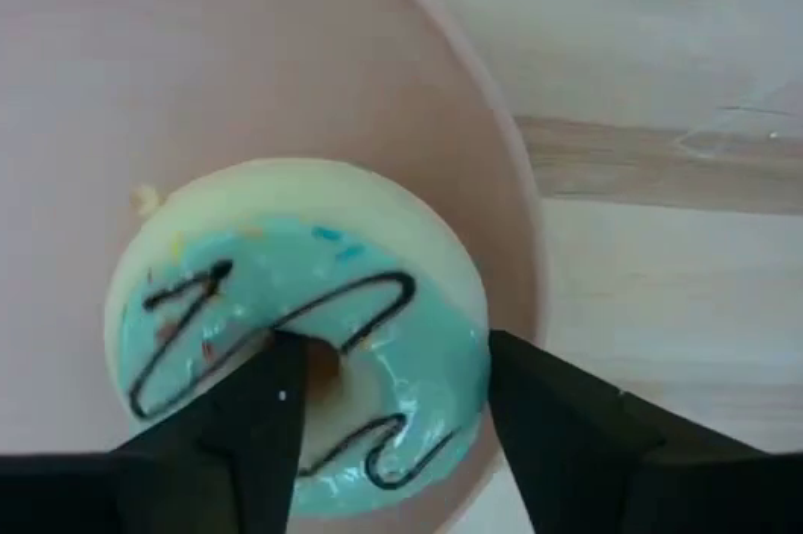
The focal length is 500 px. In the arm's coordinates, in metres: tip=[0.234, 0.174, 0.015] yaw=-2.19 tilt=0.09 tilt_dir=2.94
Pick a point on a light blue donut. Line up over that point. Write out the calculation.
Light blue donut: pixel (295, 260)
Spot straight below the gripper: (395, 351)
Offset right in the image ~ -0.020 m
Offset up in the image ~ 0.028 m
Image right, in the arm's axes = (cos(yaw), sin(yaw)) = (cos(-2.19), sin(-2.19)) = (-0.580, -0.814)
Image up, in the arm's axes = (-sin(yaw), cos(yaw)) = (0.814, -0.580)
Move = offset right * image right + offset up * image up = -0.020 * (-0.580, -0.814) + 0.028 * (0.814, -0.580) = (0.034, 0.000) m
New position = tip + move = (0.234, 0.174) + (0.034, 0.000) = (0.268, 0.174) m
Length of the move = sqrt(0.034**2 + 0.000**2) = 0.034 m
Lined up to begin with (within 0.02 m)? 0.034 >= 0.02, so no
